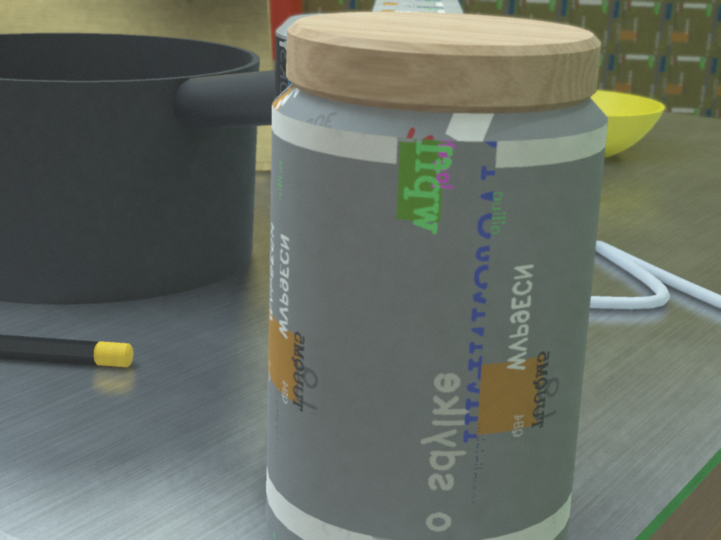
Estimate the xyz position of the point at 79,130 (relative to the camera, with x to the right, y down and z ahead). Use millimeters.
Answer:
(-114, -57, 500)

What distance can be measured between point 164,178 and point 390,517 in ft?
0.86

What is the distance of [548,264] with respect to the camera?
0.928 feet

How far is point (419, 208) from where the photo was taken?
27.1 centimetres

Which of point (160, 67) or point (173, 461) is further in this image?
point (160, 67)

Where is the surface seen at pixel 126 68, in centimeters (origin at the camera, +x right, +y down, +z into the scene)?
(-12.4, -10.7, 65.4)

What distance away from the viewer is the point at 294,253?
292 millimetres

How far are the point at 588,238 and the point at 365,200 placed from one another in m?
0.06

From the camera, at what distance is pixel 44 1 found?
2.333 ft

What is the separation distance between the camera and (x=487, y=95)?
0.27 metres

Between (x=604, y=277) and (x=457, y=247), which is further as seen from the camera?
(x=604, y=277)

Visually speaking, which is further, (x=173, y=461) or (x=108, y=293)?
(x=108, y=293)

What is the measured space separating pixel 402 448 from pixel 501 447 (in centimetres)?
2.4

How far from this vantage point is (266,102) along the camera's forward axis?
475mm

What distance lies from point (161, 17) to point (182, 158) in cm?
21.5

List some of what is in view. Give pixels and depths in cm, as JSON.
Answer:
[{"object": "jar", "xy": [429, 275], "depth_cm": 27.5}]

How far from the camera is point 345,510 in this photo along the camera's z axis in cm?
29.8

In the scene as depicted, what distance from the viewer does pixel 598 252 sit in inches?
24.57
